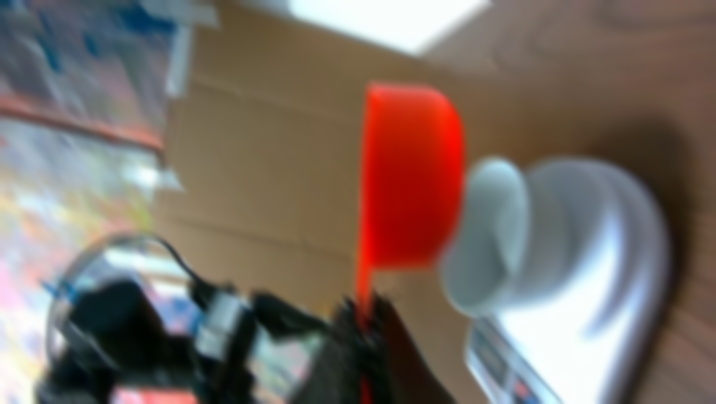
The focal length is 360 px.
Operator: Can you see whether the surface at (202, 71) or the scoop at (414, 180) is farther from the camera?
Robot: the surface at (202, 71)
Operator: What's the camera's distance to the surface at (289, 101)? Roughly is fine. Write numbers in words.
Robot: ninety-nine centimetres
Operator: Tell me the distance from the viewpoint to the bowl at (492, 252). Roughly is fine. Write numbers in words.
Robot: thirty-three centimetres
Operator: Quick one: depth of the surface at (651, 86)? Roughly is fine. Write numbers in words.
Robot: twenty-six centimetres
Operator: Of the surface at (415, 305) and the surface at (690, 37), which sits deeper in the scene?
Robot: the surface at (415, 305)
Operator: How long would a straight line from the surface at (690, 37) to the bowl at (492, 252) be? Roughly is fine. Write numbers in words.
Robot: twenty centimetres
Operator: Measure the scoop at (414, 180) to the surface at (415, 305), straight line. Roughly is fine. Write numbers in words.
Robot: fifty-two centimetres
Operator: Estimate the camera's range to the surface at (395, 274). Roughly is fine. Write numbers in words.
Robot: seventy-one centimetres
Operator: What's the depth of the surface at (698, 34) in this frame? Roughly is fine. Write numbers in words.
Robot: twenty-three centimetres
